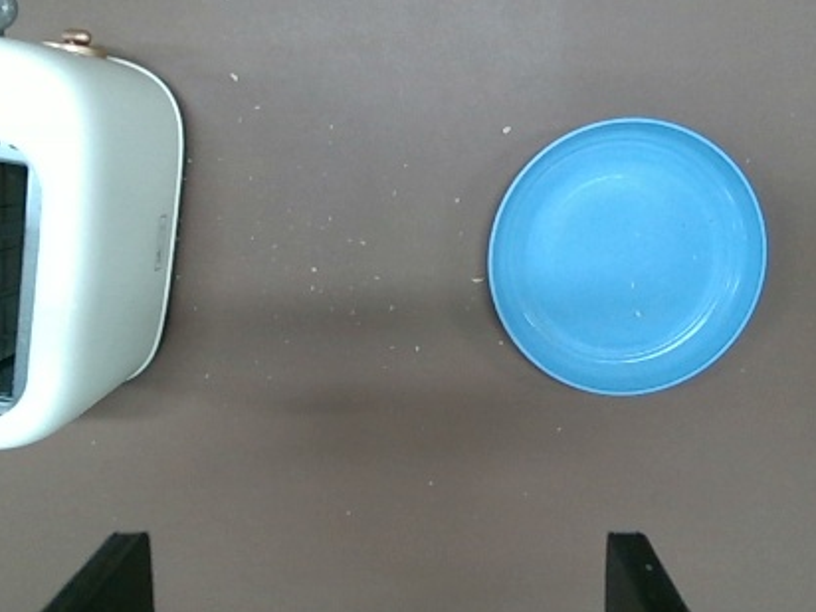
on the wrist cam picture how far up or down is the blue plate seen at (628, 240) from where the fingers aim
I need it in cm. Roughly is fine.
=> Up by 4 centimetres.
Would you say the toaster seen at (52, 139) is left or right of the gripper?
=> Left.
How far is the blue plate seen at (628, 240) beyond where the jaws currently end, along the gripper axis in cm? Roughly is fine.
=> 40 centimetres.
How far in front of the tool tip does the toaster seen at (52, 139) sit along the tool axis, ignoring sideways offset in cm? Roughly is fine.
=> 23 centimetres.
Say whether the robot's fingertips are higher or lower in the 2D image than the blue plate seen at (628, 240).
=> Lower.
